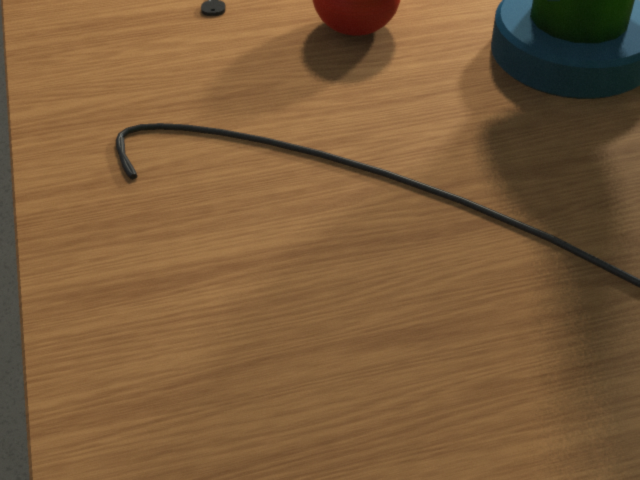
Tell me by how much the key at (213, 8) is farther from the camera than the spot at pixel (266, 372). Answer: Approximately 28.6 cm
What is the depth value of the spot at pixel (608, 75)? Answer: Approximately 69.9 cm
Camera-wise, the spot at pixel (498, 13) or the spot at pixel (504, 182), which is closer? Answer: The spot at pixel (504, 182)
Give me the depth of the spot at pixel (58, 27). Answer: Approximately 79.5 cm
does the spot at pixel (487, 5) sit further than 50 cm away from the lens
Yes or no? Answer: Yes
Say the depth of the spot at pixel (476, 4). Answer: Approximately 82.2 cm
